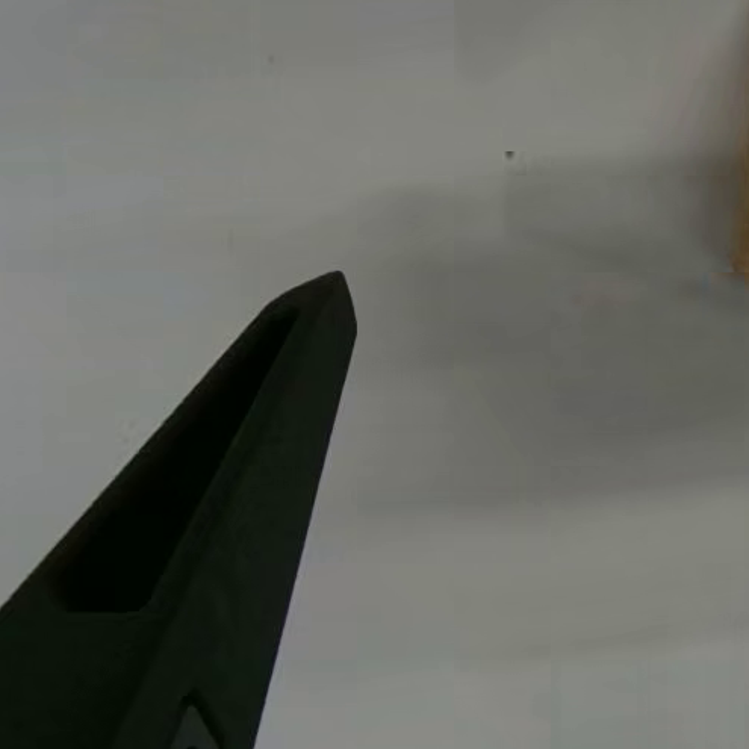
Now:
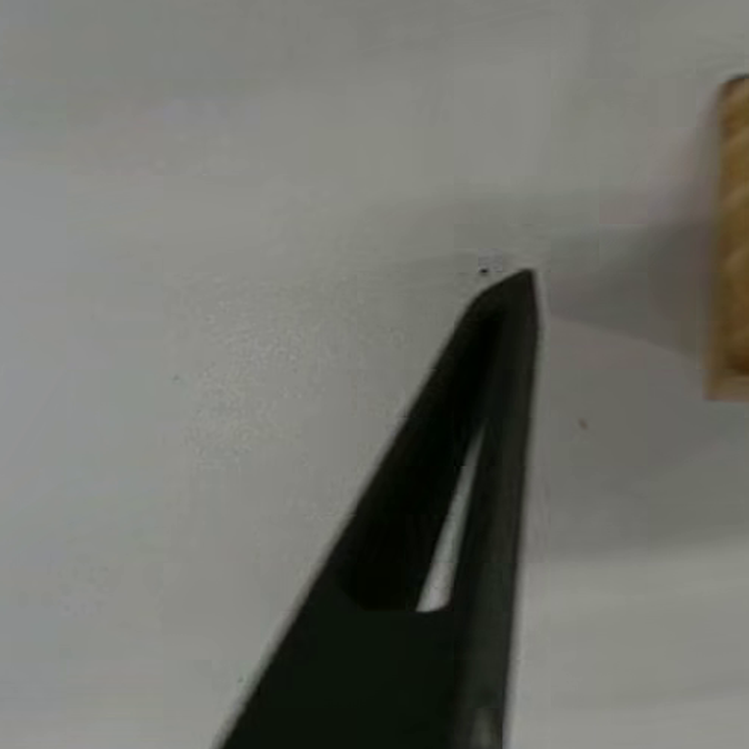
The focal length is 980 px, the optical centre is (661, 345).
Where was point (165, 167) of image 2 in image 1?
[232, 51]
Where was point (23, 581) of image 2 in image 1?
[72, 468]
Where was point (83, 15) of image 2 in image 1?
out of view
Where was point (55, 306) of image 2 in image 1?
[123, 187]
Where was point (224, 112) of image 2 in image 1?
out of view
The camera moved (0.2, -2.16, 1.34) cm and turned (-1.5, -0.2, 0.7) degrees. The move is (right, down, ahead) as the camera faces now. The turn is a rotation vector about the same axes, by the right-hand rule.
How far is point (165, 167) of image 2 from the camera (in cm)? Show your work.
Same point in image 1: (232, 51)
Lens distortion: small
Corrected for the turn = (232, 51) rotated by (1.5, 0.2, -0.7) degrees = (229, 29)
Parallax in y = 29 - 167 = -138 px
Pixels from centre = 29 - 345 = -316 px
Depth = (focal length * move down - pixels from centre * move ahead) / parallax = (980 * (-2.16) - (-316) * 1.34) / (-138) = (-2116.8 - (-423.44)) / (-138) = -1693.36 / (-138) = 12.3 cm
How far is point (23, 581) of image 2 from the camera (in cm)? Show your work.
Same point in image 1: (72, 468)
Lens distortion: too large to triangulate
Depth ~ 17.0 cm
